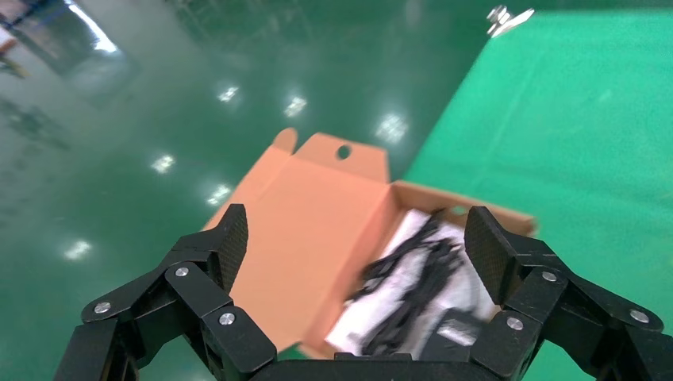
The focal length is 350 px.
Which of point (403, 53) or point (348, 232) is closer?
point (348, 232)

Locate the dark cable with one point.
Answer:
(429, 275)

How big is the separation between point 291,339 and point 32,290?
562mm

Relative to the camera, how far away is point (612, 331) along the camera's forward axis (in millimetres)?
92

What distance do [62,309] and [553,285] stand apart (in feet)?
2.416

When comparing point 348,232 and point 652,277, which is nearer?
point 652,277

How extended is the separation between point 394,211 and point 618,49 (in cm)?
42.0

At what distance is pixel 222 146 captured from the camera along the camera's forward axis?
0.699 metres

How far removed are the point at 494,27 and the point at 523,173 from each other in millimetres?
342

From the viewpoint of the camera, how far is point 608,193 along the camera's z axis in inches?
15.73

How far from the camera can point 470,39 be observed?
63.8 centimetres

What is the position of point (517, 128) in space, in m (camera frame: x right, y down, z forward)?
(0.258, -0.095, 0.490)

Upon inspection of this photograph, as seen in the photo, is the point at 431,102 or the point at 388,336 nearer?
the point at 388,336

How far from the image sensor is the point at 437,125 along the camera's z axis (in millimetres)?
544

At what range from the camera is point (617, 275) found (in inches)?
13.71

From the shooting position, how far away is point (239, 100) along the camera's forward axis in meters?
0.781

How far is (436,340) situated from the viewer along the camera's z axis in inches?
14.38

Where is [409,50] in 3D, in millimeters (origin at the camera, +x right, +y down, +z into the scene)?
(142, -285, 680)

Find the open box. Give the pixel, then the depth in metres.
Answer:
(317, 205), 0.527 metres
